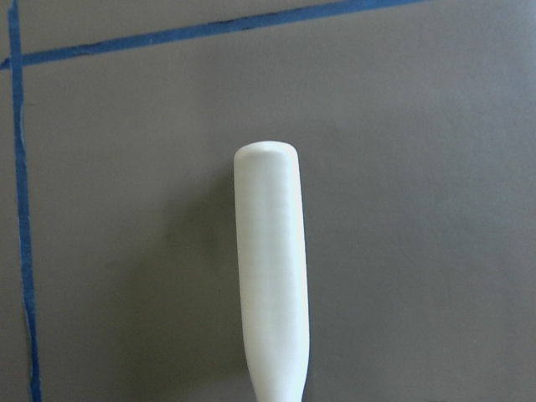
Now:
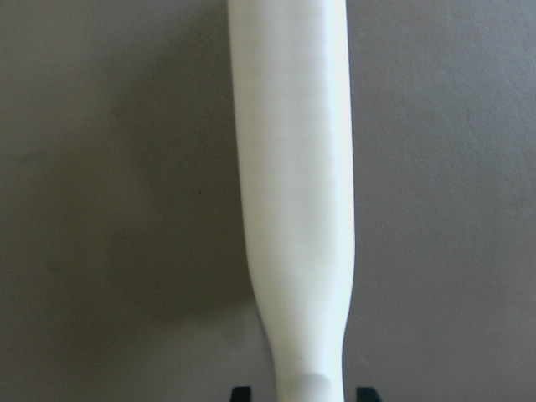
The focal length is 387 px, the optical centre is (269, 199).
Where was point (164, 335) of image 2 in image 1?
[192, 389]
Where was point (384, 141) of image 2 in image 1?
[343, 259]
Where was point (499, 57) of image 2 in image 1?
[420, 204]
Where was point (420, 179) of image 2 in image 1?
[368, 286]
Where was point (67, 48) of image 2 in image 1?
[138, 196]
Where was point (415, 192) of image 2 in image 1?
[365, 294]
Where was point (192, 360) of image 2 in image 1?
out of view
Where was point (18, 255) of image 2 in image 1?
[99, 330]
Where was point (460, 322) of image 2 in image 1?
[400, 389]
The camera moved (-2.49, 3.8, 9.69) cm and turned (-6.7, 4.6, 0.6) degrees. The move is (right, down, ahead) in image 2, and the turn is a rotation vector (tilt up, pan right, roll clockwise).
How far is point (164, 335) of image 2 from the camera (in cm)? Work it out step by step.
Same point in image 1: (192, 389)
Lens distortion: small
Without the rotation = (192, 389) rotated by (6.7, -4.6, -0.6) degrees = (165, 339)
Disparity in y = 339 - 335 = 4 px, too small to triangulate
Estimated depth ≈ 19.8 cm
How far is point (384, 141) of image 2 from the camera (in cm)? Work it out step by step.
Same point in image 1: (343, 259)
Lens distortion: small
Without the rotation = (343, 259) rotated by (6.7, -4.6, -0.6) degrees = (311, 212)
Disparity in x = 311 - 384 = -73 px
Pixels from centre = 311 - 269 = 42 px
Depth = (focal length × move right - pixels from centre × move ahead) / disparity = (387 × (-2.49) - 42 × 9.69) / (-73) = (-963.63 - 406.98) / (-73) = -1370.61 / (-73) = 18.8 cm
